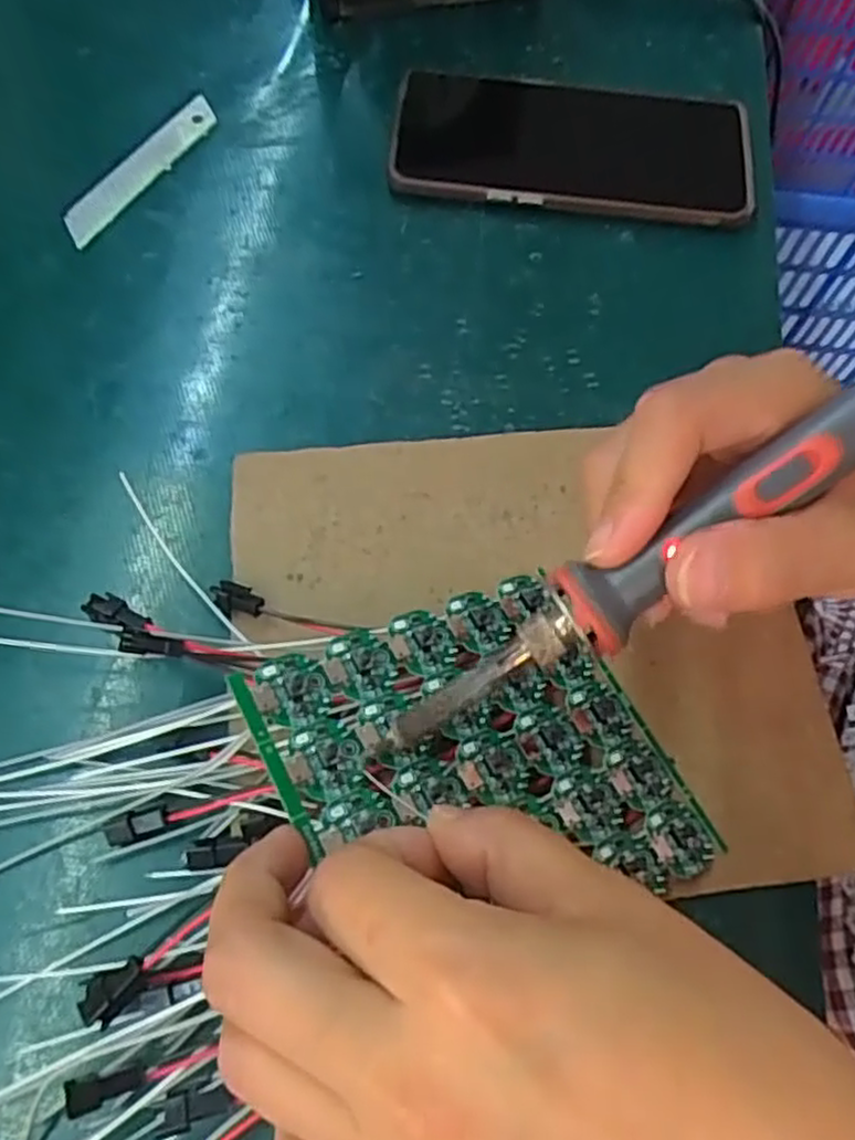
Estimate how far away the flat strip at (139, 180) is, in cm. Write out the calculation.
Endpoints: (69, 235), (210, 106)
Real size ~ 8.8 cm
Size in pixels = sqrt((210 - 69)**2 + (235 - 106)**2) = 191 px
Focal length ~ 810 px
Depth = focal length * real size / size in pixels = 810 * 8.8 / 191 = 37.3 cm
